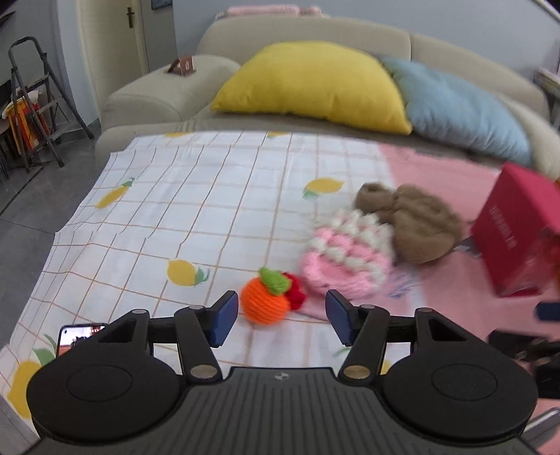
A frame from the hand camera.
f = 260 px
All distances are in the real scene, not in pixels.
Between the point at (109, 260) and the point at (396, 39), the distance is 131.8cm.
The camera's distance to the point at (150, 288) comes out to 24.9cm.
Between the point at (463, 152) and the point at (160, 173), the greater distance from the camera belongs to the point at (463, 152).
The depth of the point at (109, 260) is 27.1cm.
